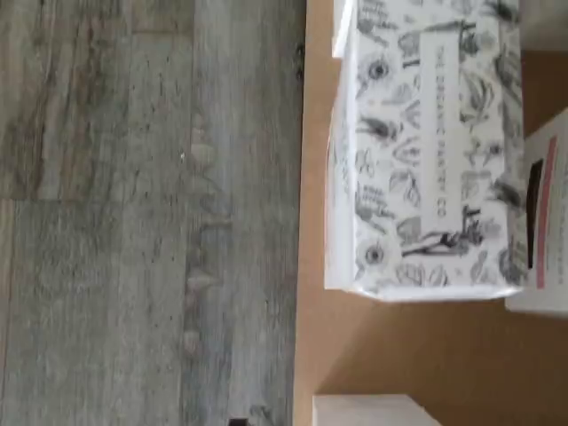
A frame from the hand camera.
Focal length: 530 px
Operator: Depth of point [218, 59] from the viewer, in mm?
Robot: 471 mm
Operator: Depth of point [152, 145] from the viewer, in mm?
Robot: 460 mm
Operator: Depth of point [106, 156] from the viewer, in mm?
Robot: 458 mm
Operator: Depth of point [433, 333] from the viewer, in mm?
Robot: 371 mm
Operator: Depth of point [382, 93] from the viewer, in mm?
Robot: 205 mm
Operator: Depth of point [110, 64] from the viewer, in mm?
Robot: 469 mm
